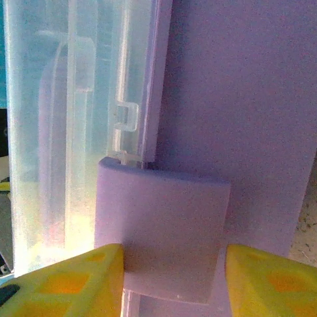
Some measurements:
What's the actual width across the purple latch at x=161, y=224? 4.5cm.
